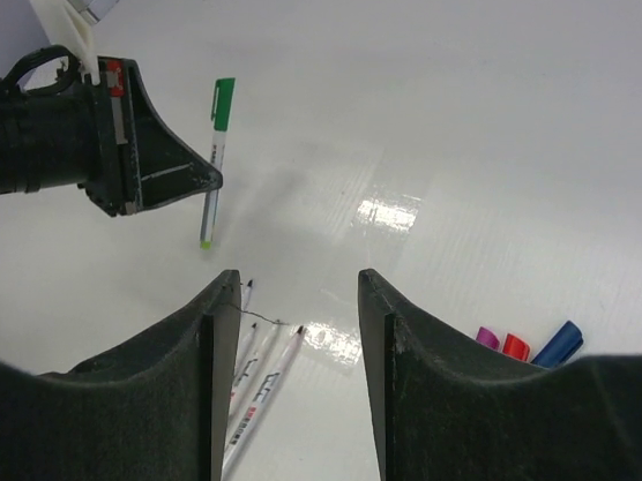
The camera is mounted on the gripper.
Prompt: Someone faces the lens and wants the green cap seen at [223, 85]. Starting from the blue cap seen at [567, 340], which way should they reach, their right or left?
Response: right

Prompt: Slicing the image top to bottom at a point between the green cap seen at [223, 85] and the blue cap seen at [567, 340], would the blue cap seen at [567, 340] be in the right or left half?
Response: right

